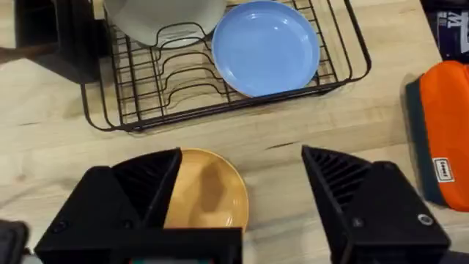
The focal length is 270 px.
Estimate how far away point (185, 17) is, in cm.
44.2
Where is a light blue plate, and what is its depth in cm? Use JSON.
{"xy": [264, 42], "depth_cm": 46.2}
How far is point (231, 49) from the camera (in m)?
0.452
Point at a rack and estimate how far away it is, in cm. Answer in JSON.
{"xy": [160, 87], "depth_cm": 45.6}
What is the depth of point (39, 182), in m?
0.410
